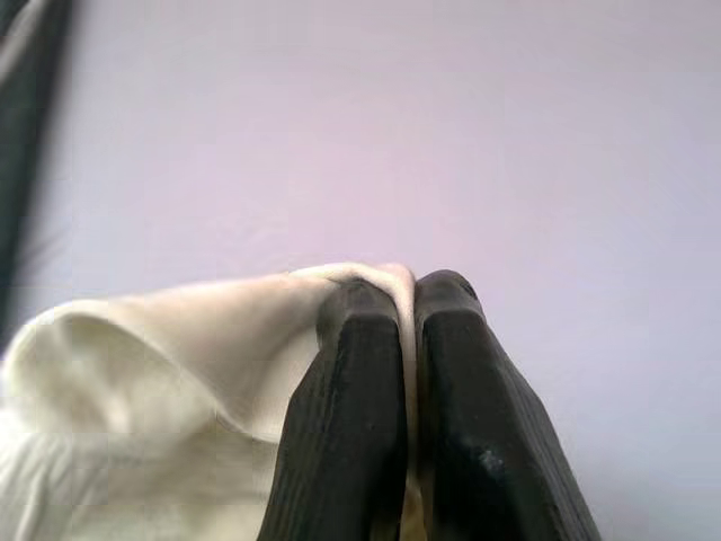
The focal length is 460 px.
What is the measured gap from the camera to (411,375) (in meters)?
0.075

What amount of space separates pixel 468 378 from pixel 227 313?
0.044m

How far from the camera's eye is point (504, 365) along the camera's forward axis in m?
0.065

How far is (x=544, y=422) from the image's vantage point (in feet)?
0.205

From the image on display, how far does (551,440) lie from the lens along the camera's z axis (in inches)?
2.41

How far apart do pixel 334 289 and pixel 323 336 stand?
0.014 m

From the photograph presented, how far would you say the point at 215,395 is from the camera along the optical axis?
80 mm

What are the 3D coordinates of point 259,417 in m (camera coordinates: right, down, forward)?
(-0.018, 0.029, 0.086)

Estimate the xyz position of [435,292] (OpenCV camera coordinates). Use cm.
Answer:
(1.4, 0.5, 8.1)

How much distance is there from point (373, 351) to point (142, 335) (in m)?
0.036

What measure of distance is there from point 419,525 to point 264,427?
3.3cm

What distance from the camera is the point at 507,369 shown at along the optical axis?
6.6 centimetres

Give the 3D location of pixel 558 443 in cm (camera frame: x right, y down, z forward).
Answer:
(2.7, 2.5, 6.2)

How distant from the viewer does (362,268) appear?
0.091m

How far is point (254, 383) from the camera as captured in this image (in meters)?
0.085

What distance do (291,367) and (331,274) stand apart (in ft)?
0.065

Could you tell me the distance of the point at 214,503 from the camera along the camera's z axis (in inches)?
3.74
